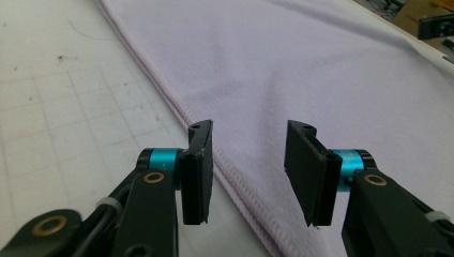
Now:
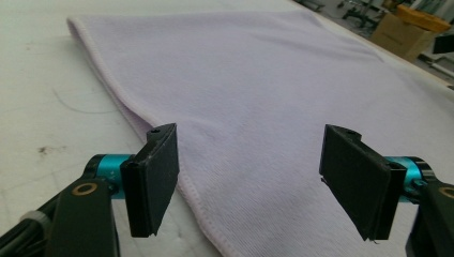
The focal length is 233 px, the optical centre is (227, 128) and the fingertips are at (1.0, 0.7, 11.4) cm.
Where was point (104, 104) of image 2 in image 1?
[108, 33]
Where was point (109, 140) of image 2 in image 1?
[111, 57]
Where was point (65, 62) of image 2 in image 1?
[79, 2]
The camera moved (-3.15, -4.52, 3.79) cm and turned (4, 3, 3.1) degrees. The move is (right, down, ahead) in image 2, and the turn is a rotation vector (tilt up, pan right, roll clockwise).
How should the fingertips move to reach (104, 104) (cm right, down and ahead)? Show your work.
Match in image 1: (108, 33)
Lens distortion: small
Without the rotation = (108, 33) rotated by (-4, -3, -3.1) degrees = (91, 56)
Disparity in y = 56 - 104 = -48 px
Pixels from centre = 56 - 128 = -72 px
Depth = (focal length · move down - pixels from centre · move ahead) / disparity = (233 · (-4.52) - (-72) · 3.79) / (-48) = (-1053.16 - (-272.88)) / (-48) = -780.28 / (-48) = 16.3 cm
Right of the camera = (x - centre x) · depth / focal length = (104 - 227) · 16.3 / 233 = -8.6 cm
Down from the camera = (y - centre y) · depth / focal length = (104 - 128) · 16.3 / 233 = -1.7 cm
From the fingertips = (right, down, depth) - fingertips = (-8.6, -1.7, 16.3) - (1.0, 0.7, 11.4) = (-9.6, -2.4, 4.9) cm
Between the fingers? no
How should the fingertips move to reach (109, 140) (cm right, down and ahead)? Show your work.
Match in image 1: (111, 57)
Lens distortion: small
Without the rotation = (111, 57) rotated by (-4, -3, -3.1) degrees = (94, 79)
Disparity in y = 79 - 140 = -61 px
Pixels from centre = 79 - 128 = -49 px
Depth = (focal length · move down - pixels from centre · move ahead) / disparity = (233 · (-4.52) - (-49) · 3.79) / (-61) = (-1053.16 - (-185.71)) / (-61) = -867.45 / (-61) = 14.2 cm
Right of the camera = (x - centre x) · depth / focal length = (109 - 227) · 14.2 / 233 = -7.2 cm
Down from the camera = (y - centre y) · depth / focal length = (140 - 128) · 14.2 / 233 = 0.7 cm
From the fingertips = (right, down, depth) - fingertips = (-7.2, 0.7, 14.2) - (1.0, 0.7, 11.4) = (-8.2, 0.0, 2.8) cm
Between the fingers? no
